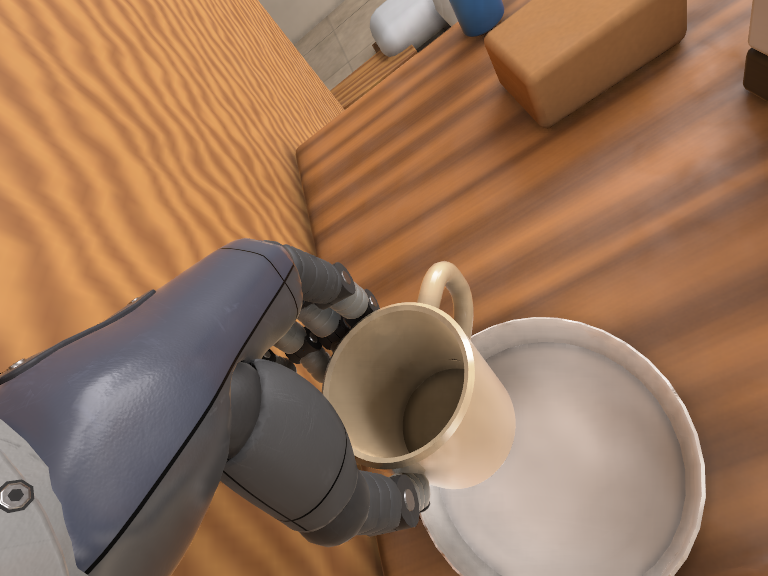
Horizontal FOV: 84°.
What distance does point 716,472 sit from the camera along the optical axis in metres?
0.223

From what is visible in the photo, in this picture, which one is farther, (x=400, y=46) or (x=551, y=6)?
(x=400, y=46)

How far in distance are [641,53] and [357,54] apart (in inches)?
85.43

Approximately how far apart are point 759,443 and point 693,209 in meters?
0.151

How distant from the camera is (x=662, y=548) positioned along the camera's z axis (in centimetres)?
21.4

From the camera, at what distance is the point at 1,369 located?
0.166m

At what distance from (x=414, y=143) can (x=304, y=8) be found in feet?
8.846

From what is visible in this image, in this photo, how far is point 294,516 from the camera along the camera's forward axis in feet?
0.342

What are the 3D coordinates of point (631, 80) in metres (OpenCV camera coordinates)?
(0.210, -0.176, 0.362)

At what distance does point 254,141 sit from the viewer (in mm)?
518

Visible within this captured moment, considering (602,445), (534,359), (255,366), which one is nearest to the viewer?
(255,366)

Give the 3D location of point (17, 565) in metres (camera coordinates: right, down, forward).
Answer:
(-0.043, 0.032, 0.050)

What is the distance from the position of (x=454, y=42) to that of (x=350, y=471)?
1.811ft

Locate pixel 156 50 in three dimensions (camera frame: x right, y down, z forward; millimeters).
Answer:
(-226, -236, 423)

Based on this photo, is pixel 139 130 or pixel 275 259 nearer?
pixel 275 259

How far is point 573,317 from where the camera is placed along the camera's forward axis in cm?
29.8

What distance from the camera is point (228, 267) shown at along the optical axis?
4.52 inches

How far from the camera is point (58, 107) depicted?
10.49 inches

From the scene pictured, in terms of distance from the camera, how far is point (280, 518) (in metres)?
0.106

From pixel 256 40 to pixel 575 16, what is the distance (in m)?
0.643

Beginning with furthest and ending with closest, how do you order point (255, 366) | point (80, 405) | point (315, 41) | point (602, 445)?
point (315, 41), point (602, 445), point (255, 366), point (80, 405)

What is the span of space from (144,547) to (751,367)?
0.961 feet

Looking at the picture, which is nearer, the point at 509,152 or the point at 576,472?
the point at 576,472
